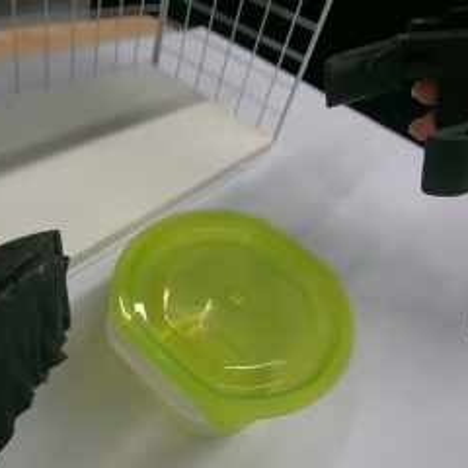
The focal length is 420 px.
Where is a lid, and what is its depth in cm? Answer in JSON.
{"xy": [231, 307], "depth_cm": 18.3}
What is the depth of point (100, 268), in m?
0.249
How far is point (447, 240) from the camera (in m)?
0.380
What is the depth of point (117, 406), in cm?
19.4
